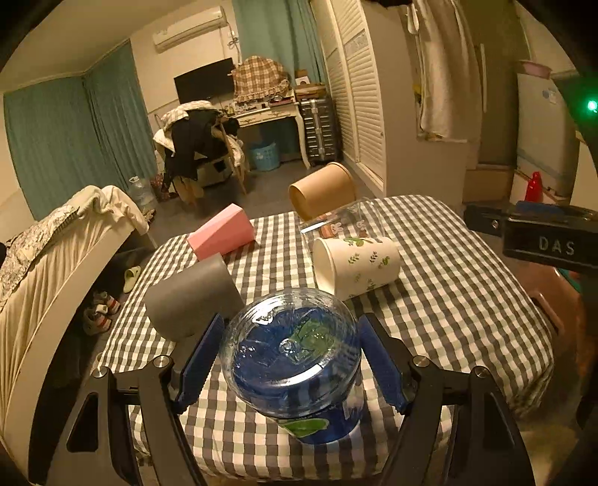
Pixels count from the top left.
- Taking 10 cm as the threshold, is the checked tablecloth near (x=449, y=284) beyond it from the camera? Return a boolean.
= true
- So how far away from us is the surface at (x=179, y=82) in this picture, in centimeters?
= 188.4
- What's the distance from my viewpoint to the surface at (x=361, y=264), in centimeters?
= 21.2
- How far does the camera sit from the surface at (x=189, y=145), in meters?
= 1.324
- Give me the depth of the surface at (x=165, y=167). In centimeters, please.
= 161.5
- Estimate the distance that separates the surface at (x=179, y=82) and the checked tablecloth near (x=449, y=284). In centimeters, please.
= 303.6
